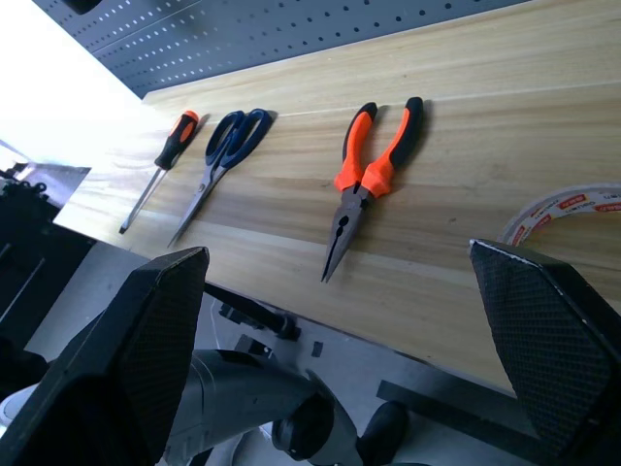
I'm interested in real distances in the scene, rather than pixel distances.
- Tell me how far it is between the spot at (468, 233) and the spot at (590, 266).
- around 6 cm
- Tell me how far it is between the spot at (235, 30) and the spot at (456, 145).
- around 37 cm
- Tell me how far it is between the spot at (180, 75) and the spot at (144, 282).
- around 68 cm
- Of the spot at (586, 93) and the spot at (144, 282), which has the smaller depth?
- the spot at (144, 282)
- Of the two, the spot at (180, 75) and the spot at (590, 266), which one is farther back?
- the spot at (180, 75)
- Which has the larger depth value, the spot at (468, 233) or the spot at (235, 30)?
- the spot at (235, 30)
